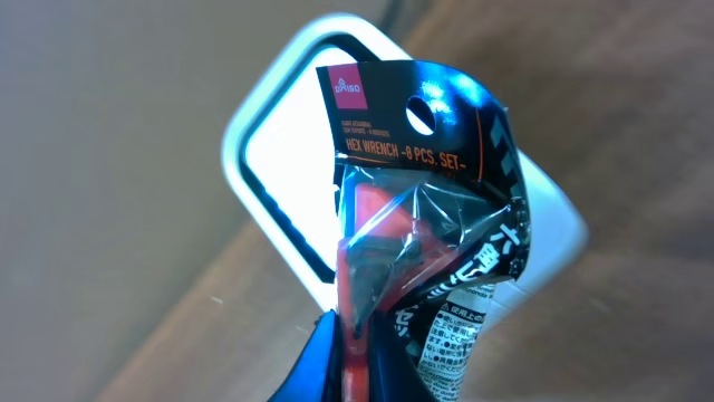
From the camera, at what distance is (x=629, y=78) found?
0.156 metres

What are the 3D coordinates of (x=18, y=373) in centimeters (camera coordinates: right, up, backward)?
(-29.6, -15.0, -31.4)

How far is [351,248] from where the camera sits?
94 mm

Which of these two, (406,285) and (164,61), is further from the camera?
(164,61)

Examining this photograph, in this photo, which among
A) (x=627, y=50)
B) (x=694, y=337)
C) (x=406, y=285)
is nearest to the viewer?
(x=406, y=285)

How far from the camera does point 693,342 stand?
124 mm

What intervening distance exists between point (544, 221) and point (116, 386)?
1.421ft

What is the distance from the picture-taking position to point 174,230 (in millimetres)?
291

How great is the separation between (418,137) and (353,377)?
0.196 ft

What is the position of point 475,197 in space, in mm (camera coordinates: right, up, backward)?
(31, 1, -94)

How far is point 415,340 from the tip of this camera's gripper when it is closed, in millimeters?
18

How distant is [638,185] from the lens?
0.474 ft

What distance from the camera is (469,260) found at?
92 millimetres

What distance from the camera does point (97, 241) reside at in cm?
26.4

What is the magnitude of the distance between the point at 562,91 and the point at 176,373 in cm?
34.8

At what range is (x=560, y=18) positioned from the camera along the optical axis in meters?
0.182

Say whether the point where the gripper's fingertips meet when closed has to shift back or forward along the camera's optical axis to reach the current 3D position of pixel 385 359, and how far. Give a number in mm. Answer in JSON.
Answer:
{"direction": "back", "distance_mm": 27}

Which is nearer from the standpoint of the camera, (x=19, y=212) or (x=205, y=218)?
(x=19, y=212)

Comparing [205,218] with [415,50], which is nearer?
[415,50]

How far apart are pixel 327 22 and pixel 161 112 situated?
0.446ft

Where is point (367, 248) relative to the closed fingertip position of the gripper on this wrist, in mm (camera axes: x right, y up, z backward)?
(4, 22, 2)

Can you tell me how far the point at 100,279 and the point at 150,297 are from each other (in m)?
0.050

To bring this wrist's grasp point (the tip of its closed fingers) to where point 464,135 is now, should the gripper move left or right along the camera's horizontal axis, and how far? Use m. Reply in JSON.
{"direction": "right", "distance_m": 0.027}

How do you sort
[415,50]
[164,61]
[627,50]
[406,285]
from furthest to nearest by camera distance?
[415,50] > [164,61] > [627,50] > [406,285]

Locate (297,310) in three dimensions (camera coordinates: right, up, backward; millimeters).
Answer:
(-40, -72, -239)

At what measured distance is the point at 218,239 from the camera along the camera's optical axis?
31.7cm
